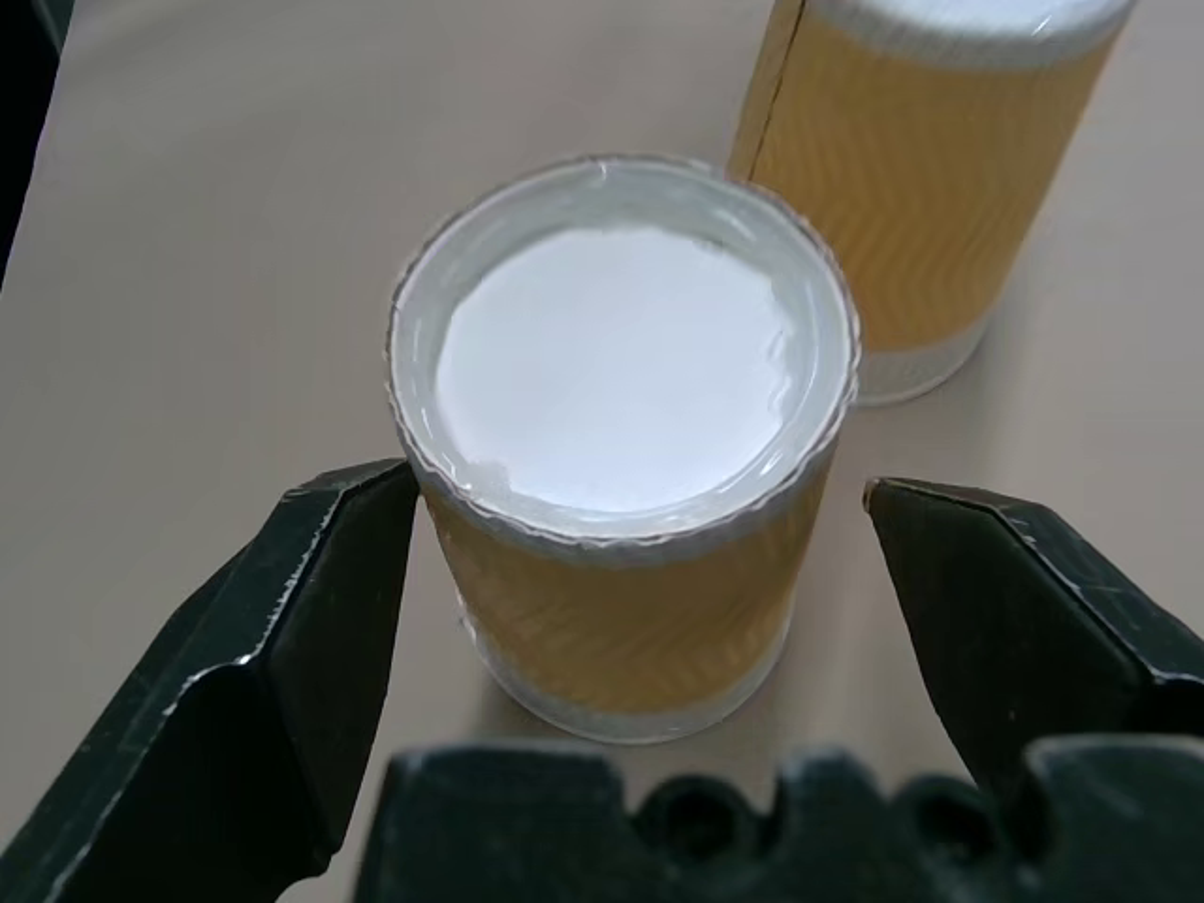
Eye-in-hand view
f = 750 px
(1) How wide is the paper cup at column 625, row 540, so I know how far to open the claw in millimeters?
Solution: 57
(2) Let me know the length of the paper cup at column 625, row 540. (Unit: millimeters)
Solution: 92
